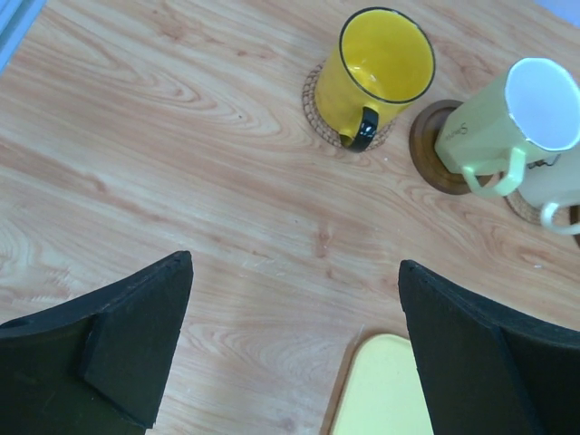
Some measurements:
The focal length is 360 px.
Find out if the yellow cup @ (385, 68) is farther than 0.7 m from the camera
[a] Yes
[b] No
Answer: b
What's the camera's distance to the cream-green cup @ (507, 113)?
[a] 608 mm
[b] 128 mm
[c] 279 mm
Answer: c
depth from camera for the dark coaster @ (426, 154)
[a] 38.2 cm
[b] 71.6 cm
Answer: a
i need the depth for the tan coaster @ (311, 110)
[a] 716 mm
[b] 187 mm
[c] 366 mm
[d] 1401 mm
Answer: c
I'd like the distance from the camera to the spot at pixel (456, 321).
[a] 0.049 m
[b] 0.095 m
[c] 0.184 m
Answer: b
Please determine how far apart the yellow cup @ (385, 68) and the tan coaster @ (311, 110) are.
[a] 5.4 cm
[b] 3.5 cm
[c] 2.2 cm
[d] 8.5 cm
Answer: d
